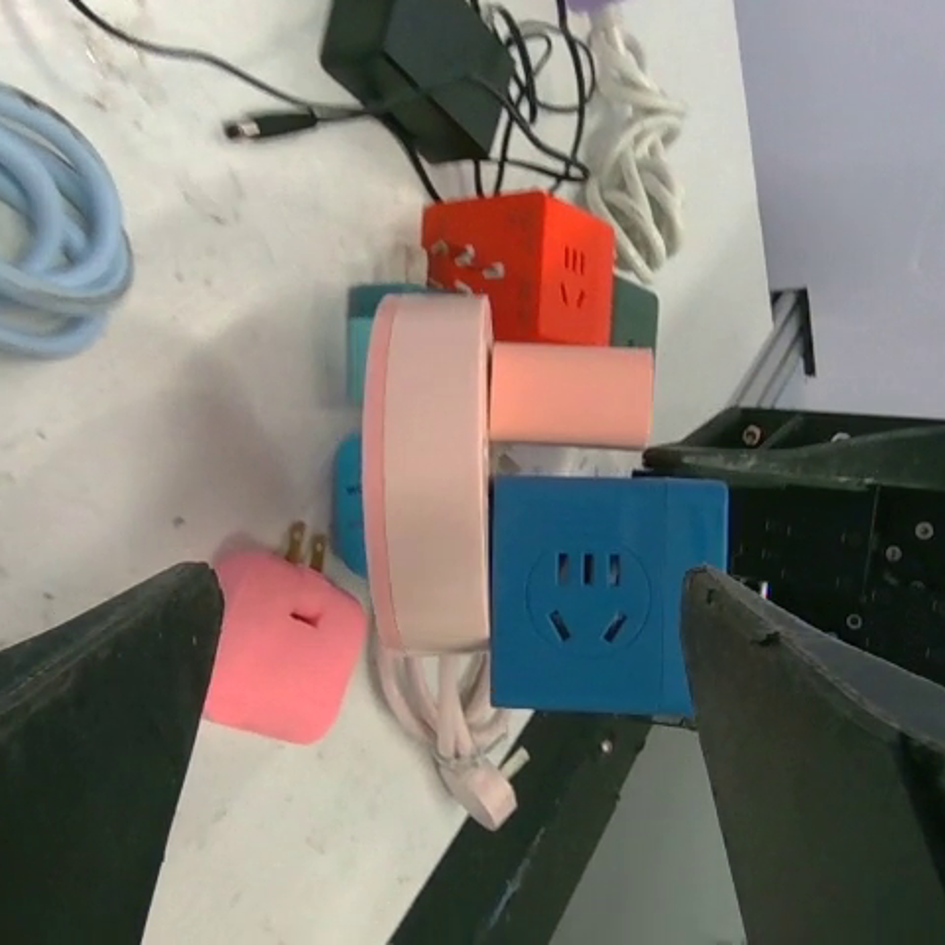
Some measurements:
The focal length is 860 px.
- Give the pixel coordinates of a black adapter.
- <422, 69>
